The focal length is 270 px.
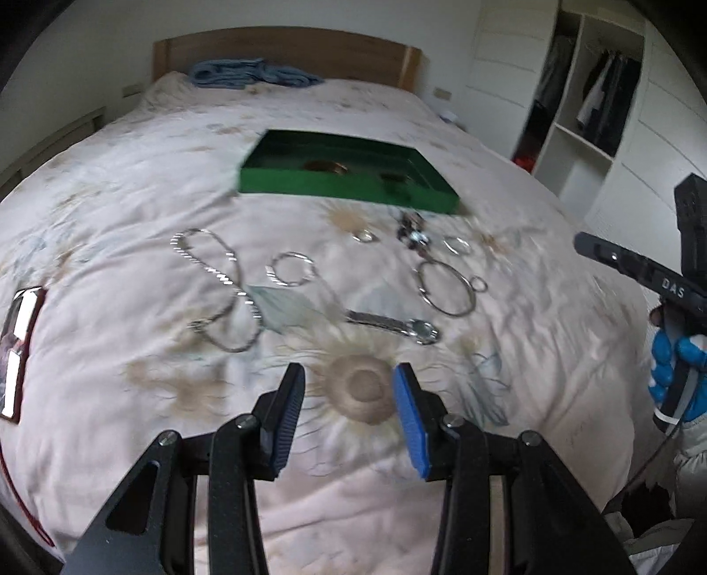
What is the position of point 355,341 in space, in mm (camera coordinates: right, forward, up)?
(5, 197, -32)

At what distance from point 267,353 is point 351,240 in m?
0.147

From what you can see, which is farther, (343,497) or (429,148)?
(429,148)

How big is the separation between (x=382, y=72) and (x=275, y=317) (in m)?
2.024

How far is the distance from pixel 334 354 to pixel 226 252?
0.141 meters

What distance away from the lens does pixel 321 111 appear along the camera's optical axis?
80.2 cm

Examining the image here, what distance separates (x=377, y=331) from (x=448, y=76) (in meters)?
2.395

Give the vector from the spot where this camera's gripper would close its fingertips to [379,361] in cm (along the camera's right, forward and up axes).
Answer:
(2.1, 5.6, -1.0)

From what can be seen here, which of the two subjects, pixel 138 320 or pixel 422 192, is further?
pixel 422 192

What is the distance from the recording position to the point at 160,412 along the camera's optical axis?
13.2 centimetres

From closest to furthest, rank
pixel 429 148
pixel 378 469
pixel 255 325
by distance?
pixel 378 469, pixel 255 325, pixel 429 148

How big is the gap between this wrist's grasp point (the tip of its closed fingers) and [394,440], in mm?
64

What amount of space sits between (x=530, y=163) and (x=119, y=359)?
217.5 centimetres

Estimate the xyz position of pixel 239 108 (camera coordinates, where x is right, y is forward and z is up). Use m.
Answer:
(-0.404, 0.758, 0.696)

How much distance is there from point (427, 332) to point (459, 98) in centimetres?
245.3

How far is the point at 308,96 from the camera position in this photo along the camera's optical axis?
1074 mm

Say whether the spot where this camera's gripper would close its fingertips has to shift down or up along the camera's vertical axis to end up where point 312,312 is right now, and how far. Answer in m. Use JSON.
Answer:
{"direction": "up", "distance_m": 0.023}

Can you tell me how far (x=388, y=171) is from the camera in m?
0.439

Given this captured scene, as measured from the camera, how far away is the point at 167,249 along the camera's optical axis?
0.221 metres

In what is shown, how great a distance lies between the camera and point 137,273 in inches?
7.68

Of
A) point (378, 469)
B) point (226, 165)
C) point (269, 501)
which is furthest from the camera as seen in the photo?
point (226, 165)

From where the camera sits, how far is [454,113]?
180.8 cm

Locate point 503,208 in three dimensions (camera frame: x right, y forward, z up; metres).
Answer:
(0.291, 0.434, 0.169)

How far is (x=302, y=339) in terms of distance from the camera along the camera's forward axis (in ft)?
0.630

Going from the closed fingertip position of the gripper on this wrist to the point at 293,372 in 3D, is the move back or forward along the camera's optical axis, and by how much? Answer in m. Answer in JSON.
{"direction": "back", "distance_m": 0.025}

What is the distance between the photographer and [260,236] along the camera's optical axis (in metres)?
0.256
